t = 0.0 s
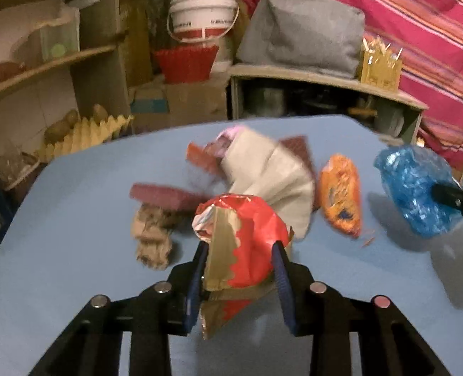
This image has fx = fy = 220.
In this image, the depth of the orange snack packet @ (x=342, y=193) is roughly ten inches.
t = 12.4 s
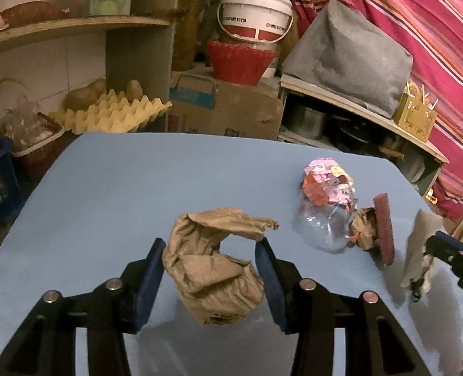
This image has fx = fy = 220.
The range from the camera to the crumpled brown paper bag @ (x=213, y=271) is four inches.
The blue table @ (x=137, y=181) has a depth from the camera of eleven inches.
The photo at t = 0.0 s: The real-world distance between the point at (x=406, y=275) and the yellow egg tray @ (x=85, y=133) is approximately thirty-three inches.
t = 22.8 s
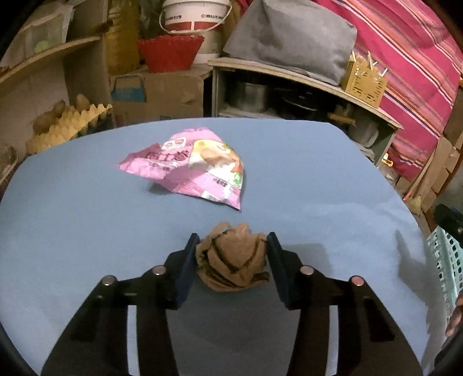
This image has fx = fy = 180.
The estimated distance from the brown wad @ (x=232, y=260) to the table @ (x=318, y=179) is six inches.
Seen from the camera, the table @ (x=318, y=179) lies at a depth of eight inches.
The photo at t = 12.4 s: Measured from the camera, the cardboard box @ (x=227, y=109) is twenty-six inches away.
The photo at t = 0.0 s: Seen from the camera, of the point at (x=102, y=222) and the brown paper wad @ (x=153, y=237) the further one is the point at (x=102, y=222).
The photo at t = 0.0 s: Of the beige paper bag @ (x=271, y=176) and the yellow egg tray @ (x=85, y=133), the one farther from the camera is the yellow egg tray.
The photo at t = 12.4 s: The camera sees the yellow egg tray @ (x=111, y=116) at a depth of twenty inches.
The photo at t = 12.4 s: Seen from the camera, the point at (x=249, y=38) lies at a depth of twenty-nine inches.
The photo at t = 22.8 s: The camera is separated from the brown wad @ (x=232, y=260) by four inches.
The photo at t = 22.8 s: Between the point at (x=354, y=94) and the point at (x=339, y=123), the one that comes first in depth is the point at (x=354, y=94).
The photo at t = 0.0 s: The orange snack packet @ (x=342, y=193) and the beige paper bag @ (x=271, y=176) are five inches apart.
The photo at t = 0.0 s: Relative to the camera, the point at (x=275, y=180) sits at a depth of seven inches.
